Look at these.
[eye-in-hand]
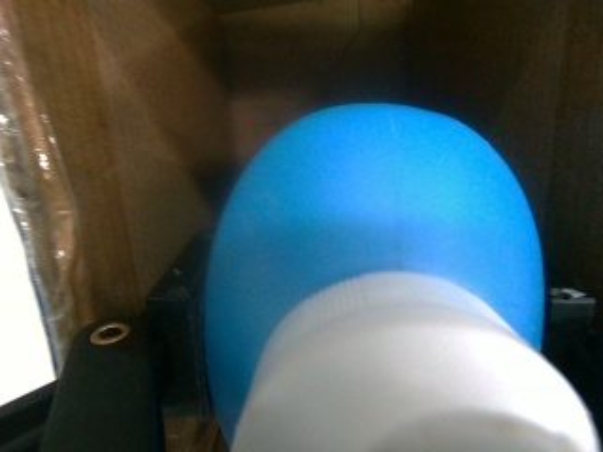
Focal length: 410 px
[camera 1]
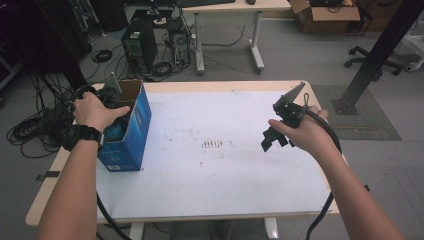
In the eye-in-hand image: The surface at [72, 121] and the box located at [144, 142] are 3cm apart.
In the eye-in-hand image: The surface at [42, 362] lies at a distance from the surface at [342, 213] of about 29cm.
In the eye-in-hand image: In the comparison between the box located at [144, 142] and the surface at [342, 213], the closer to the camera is the surface at [342, 213].
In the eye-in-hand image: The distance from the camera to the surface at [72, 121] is 7cm.
